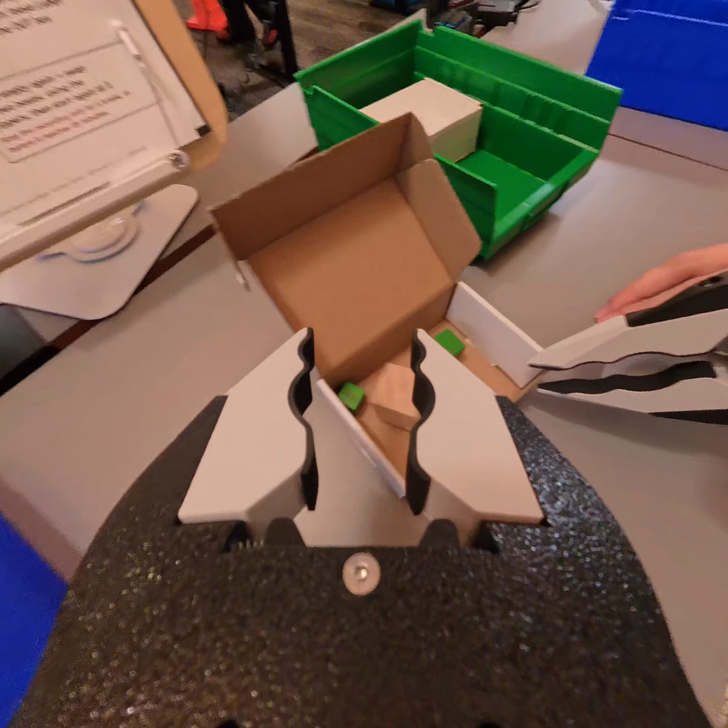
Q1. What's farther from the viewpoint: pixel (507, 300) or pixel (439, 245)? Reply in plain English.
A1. Between pixel (507, 300) and pixel (439, 245), the more distant from the lens is pixel (507, 300).

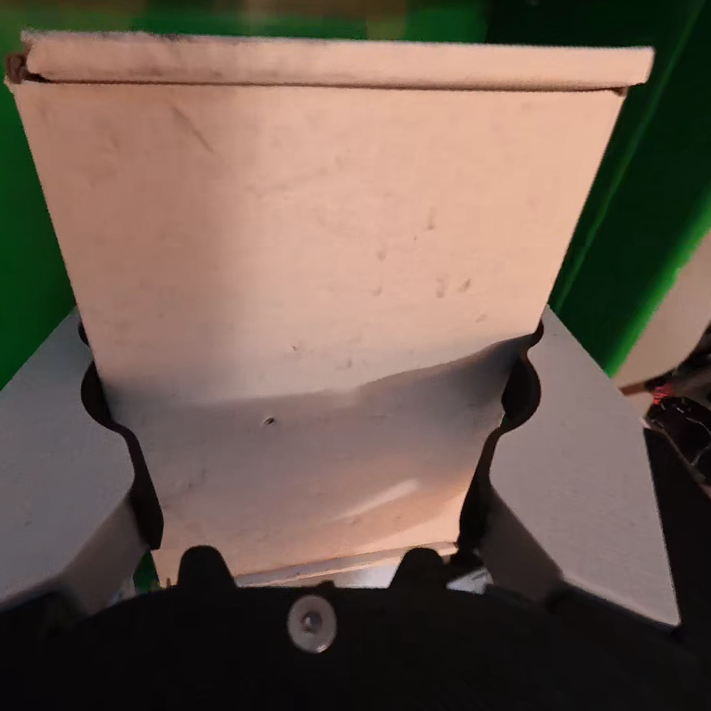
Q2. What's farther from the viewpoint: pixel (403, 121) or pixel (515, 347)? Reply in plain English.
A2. Between pixel (403, 121) and pixel (515, 347), the more distant from the lens is pixel (515, 347).

